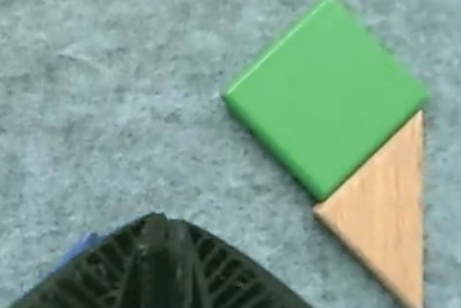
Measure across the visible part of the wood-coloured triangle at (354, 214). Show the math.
True span ~ 2.4 cm
Endpoints: (317, 215), (423, 214)
Apparent span = sqrt((423 - 317)**2 + (215 - 214)**2) = 106 px
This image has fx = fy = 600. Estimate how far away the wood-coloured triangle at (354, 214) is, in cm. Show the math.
Depth = focal length * true span / apparent span = 600 * 2.4 / 106 = 13.6 cm
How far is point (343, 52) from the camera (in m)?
0.140
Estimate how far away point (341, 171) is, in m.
0.138
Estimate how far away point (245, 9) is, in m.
0.150
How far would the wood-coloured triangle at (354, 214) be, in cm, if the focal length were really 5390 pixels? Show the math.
Depth = focal length * true span / apparent span = 5390 * 2.4 / 106 = 122.0 cm
